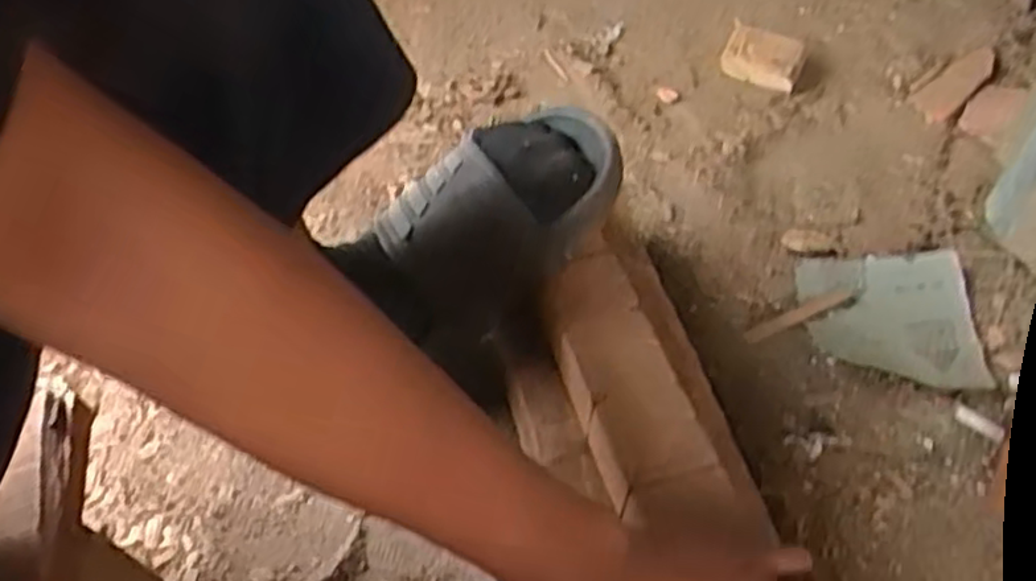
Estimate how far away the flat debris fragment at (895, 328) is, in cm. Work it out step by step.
Endpoints: (797, 262), (995, 387)
Real size ≈ 16.2 cm
Apparent size = √((995 − 797)² + (387 − 262)²) = 234 px
Focal length ≈ 870 px
Depth = focal length × real size ÷ apparent size = 870 × 16.2 ÷ 234 = 60.2 cm
